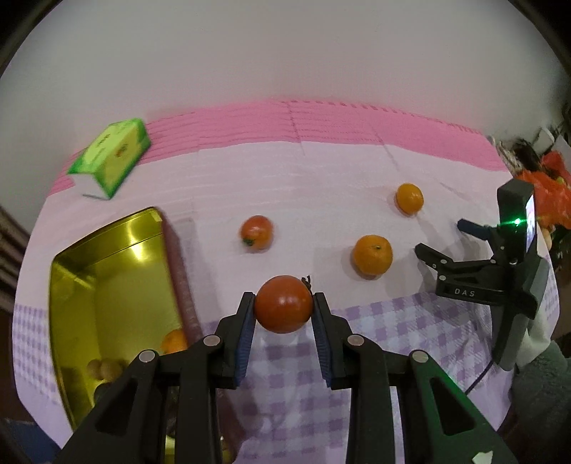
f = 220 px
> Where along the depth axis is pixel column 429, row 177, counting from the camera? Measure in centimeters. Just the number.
28.9
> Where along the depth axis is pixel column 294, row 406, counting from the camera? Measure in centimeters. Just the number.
15.0
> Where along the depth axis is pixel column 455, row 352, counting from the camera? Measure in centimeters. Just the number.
16.5
